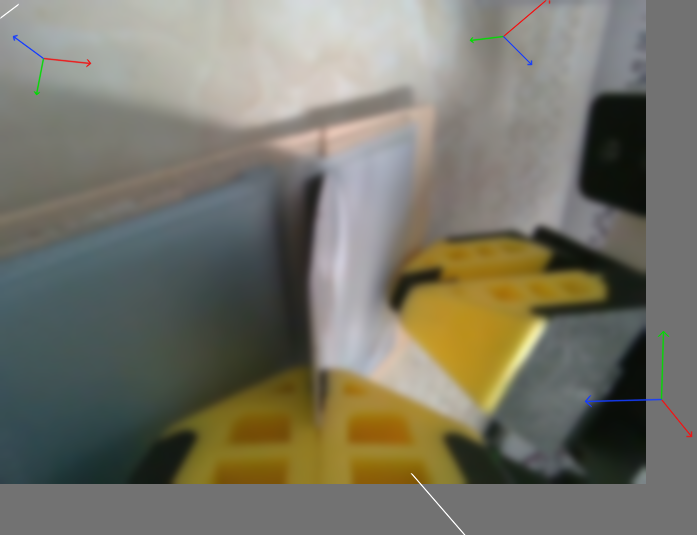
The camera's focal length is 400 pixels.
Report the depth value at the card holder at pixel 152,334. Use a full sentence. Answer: Seen from the camera, the card holder at pixel 152,334 lies at a depth of 75 millimetres.
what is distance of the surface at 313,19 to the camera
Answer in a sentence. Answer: The distance between the camera and the surface at 313,19 comes out to 96 millimetres.
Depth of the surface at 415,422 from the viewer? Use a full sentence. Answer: The estimated depth of the surface at 415,422 from the camera is 66 millimetres.
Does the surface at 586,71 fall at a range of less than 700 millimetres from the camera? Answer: Yes.
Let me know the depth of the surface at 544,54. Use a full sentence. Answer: The surface at 544,54 lies at roughly 285 millimetres from the camera.
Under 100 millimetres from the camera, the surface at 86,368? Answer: Yes.
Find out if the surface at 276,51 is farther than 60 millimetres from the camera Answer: Yes.
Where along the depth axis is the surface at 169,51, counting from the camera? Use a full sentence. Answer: The distance between the lens and the surface at 169,51 is 70 millimetres.
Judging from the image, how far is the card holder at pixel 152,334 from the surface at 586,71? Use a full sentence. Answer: The direct distance between the card holder at pixel 152,334 and the surface at 586,71 works out to 570 millimetres.
